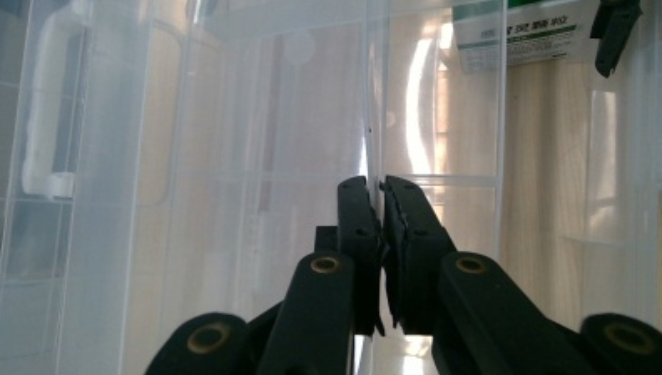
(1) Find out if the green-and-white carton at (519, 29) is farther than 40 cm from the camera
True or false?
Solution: false
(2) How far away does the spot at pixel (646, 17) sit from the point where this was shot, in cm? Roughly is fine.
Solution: 16
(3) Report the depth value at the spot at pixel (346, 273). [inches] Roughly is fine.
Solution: 3
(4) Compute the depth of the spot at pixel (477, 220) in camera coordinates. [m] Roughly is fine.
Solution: 0.26
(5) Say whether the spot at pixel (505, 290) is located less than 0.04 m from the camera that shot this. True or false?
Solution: false
